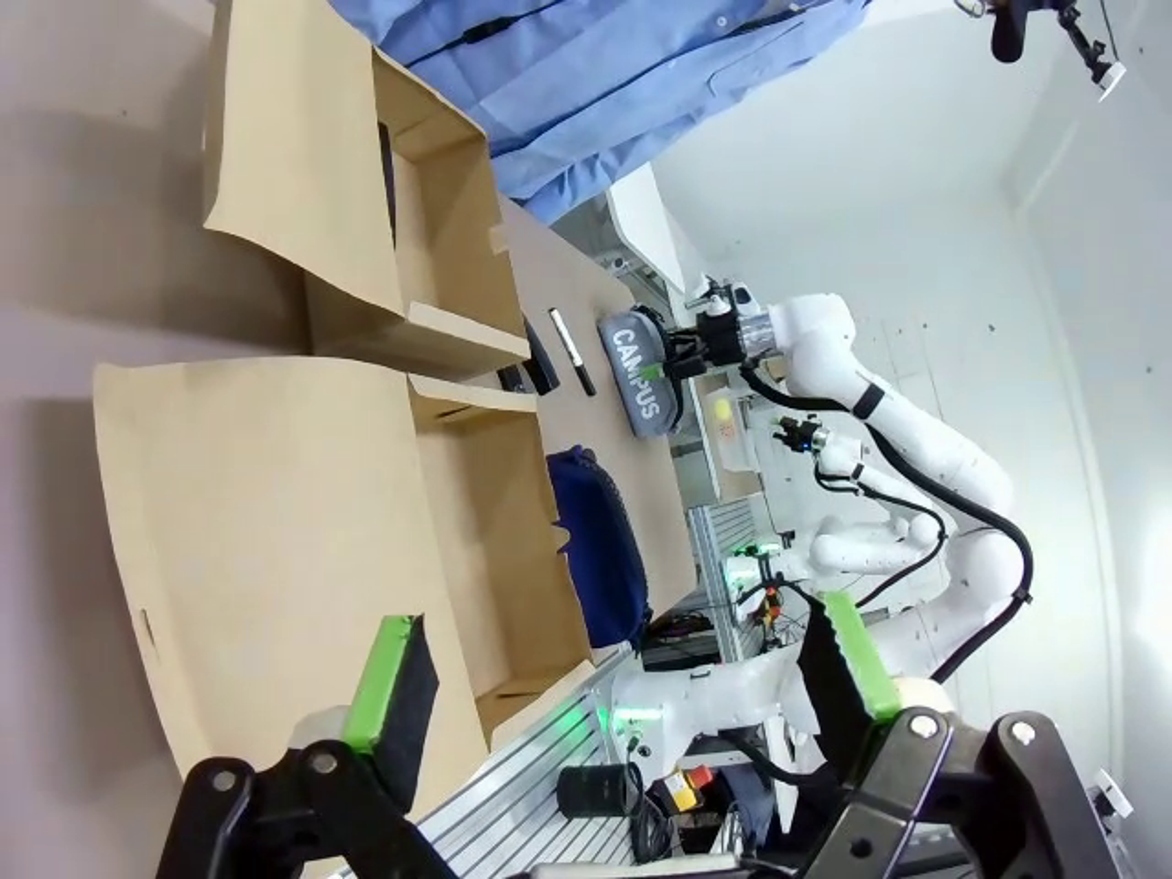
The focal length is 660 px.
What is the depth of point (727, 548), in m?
2.17
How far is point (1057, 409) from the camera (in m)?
2.73
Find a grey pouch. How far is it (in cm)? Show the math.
Location: (632, 339)
Edge pixels: (623, 314), (664, 433)
Span in pixels = √((664 - 623)² + (433 - 314)²) = 126 px
Real span ≈ 20.8 cm
Depth = focal length · real span / span in pixels = 660 · 20.8 / 126 = 109.0 cm
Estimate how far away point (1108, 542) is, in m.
2.57
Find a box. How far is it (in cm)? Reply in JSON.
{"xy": [299, 165], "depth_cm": 29.6}
